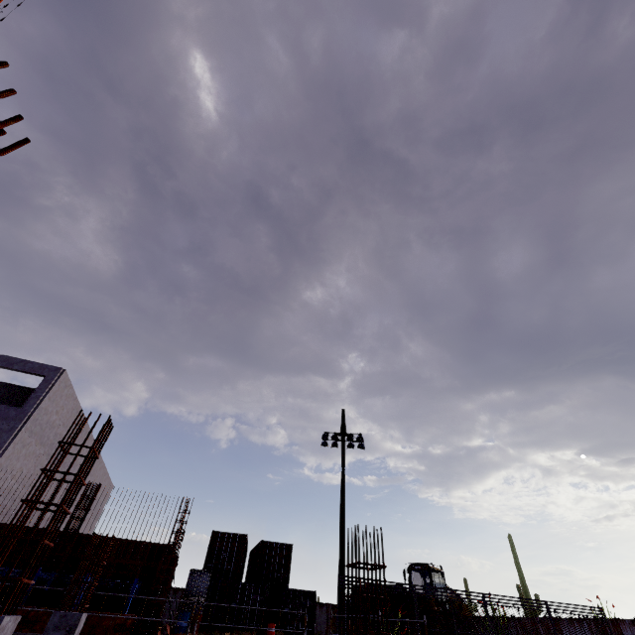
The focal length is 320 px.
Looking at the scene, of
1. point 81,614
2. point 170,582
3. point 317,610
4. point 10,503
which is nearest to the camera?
point 81,614

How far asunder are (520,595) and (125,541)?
126 feet

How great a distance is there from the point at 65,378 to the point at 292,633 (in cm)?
2172

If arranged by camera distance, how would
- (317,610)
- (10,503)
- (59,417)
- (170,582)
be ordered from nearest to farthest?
(170,582)
(10,503)
(59,417)
(317,610)

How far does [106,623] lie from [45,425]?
1339cm

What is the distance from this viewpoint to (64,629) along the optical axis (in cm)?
686

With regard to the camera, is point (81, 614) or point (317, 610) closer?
point (81, 614)

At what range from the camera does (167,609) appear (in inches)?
936

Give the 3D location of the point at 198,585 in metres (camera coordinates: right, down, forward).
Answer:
(-6.75, 15.27, 18.06)

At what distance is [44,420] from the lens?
19812 millimetres

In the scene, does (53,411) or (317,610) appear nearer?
(53,411)

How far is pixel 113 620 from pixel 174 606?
16.4 meters

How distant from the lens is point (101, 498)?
36406 millimetres

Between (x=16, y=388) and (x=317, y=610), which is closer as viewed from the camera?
(x=16, y=388)

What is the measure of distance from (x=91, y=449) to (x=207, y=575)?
62.1 ft

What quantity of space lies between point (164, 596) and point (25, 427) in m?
12.1

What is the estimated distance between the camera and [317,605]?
2688cm

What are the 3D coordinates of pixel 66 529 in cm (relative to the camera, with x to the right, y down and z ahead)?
(-1232, 1042, 1562)

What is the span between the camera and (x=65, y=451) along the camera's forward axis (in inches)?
191

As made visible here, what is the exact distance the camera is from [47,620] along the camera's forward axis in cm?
1132

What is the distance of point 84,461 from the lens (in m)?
4.84

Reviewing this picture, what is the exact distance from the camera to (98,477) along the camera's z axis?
33.3 metres

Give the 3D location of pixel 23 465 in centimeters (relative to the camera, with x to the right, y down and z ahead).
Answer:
(-1760, 888, 1900)
